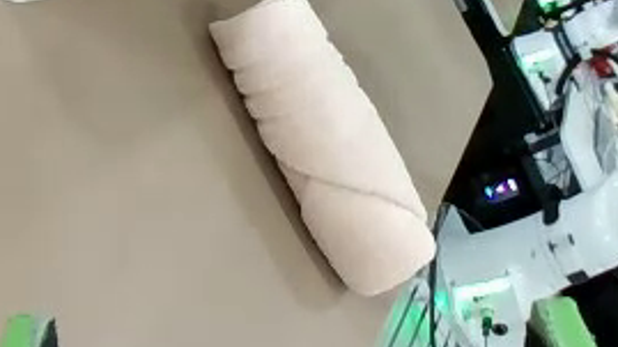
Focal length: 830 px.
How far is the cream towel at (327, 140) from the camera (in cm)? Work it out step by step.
Actual span ~ 20.8 cm
Endpoints: (260, 5), (399, 282)
Span in pixels = sqrt((399 - 260)**2 + (282 - 5)**2) = 310 px
Distance = focal length * actual span / span in pixels = 830 * 20.8 / 310 = 55.7 cm
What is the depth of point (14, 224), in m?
0.357
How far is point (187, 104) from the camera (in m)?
0.515
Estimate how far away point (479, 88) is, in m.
1.115
